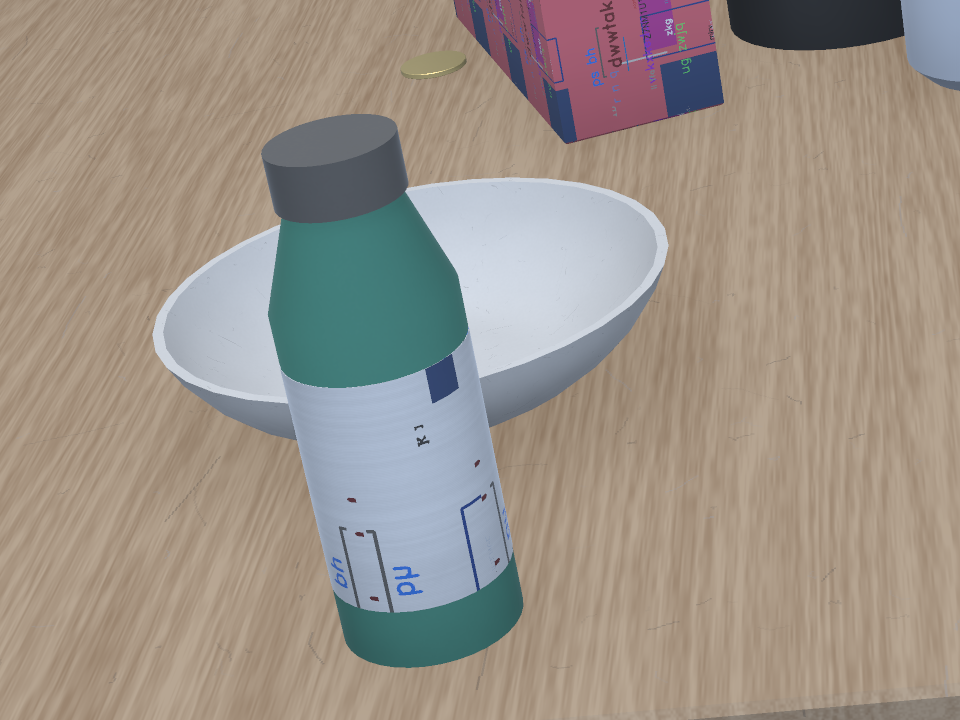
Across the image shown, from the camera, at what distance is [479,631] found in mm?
580

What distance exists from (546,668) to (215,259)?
21.7 centimetres

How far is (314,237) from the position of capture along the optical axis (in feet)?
1.79

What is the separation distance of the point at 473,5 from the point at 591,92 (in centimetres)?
12.7

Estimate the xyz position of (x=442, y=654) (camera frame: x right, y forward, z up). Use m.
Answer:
(-0.009, 0.579, -0.067)

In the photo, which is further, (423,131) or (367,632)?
(423,131)

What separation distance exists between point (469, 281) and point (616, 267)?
0.05 metres

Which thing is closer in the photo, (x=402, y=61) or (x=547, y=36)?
(x=547, y=36)

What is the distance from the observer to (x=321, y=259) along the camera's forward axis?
1.786ft

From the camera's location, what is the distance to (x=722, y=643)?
567mm

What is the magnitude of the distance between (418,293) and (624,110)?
0.33m

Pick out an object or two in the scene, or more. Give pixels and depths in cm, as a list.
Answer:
- bottle (386, 401): 55.2 cm

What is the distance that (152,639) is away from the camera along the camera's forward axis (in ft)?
2.02

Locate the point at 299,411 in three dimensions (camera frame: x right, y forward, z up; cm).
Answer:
(-4.0, 56.3, -1.1)

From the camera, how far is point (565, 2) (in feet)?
2.78

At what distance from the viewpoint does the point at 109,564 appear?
2.142 ft

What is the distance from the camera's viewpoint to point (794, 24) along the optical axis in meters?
0.91

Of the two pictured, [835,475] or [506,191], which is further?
[506,191]
